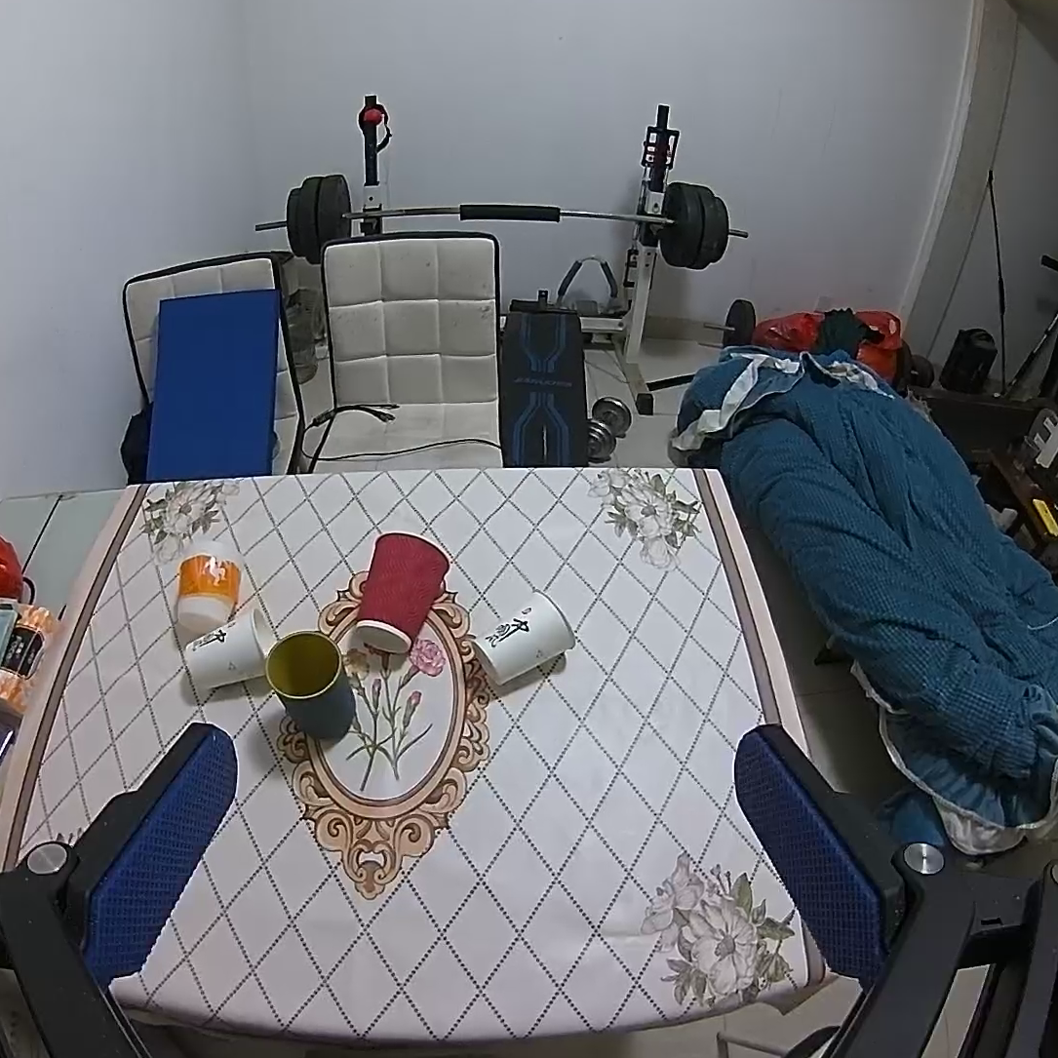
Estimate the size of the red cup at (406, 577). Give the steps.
True size ≈ 12.7 cm
Endpoints: (385, 652), (418, 536)
Apparent size = √((418 - 385)² + (652 - 536)²) = 121 px
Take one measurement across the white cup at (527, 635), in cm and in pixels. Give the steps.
True size ≈ 9.2 cm
Endpoints: (482, 662), (563, 615)
Apparent size = √((563 - 482)² + (662 - 615)²) = 94 px
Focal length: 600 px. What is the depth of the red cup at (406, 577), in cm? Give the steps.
Distance = focal length × true size / apparent size = 600 × 12.7 / 121 = 63.0 cm
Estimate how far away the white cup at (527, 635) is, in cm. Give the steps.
Distance = focal length × true size / apparent size = 600 × 9.2 / 94 = 58.7 cm
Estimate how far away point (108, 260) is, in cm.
104.7
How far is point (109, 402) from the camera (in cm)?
115.9
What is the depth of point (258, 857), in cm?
48.5
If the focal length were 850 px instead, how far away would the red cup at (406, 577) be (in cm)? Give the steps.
Distance = focal length × true size / apparent size = 850 × 12.7 / 121 = 89.2 cm
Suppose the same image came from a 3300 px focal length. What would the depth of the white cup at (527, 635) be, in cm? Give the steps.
Distance = focal length × true size / apparent size = 3300 × 9.2 / 94 = 323.0 cm
